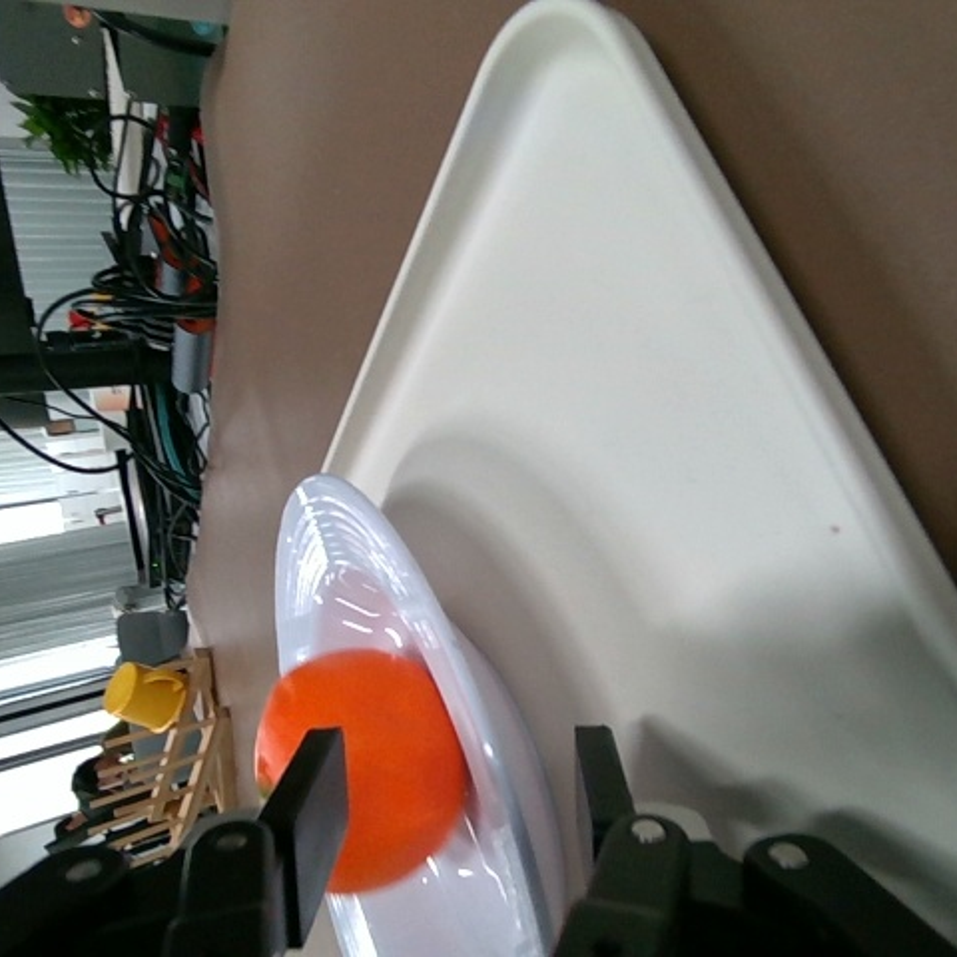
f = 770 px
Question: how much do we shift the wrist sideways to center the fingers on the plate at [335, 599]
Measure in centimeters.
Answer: Left 4.8 centimeters

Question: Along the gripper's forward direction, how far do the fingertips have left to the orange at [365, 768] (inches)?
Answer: About 1.2 inches

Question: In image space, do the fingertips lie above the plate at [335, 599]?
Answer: No

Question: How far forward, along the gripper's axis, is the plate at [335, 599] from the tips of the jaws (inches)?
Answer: About 4.1 inches

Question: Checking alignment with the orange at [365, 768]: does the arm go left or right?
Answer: Left

